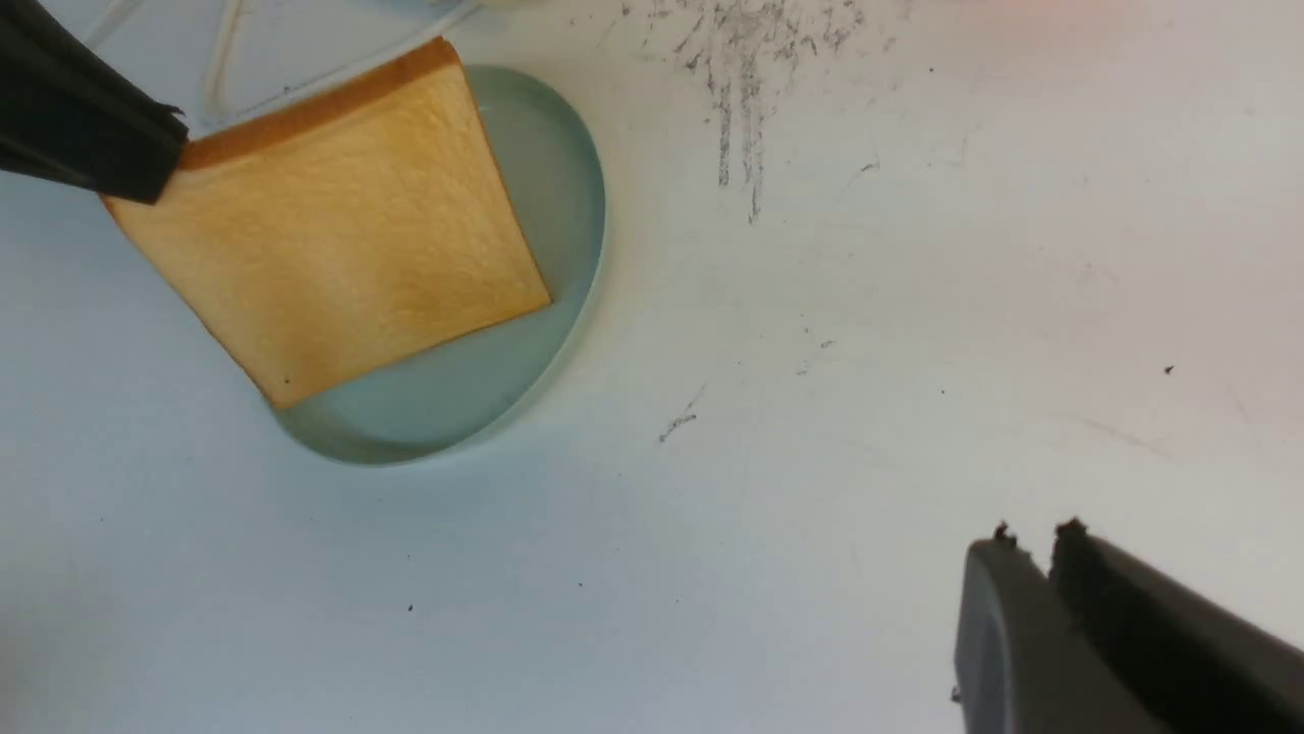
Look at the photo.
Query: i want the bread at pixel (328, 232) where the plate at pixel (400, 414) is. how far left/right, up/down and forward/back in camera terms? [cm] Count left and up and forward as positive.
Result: [-0.5, -6.5, 6.9]
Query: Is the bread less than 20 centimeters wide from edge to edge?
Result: yes
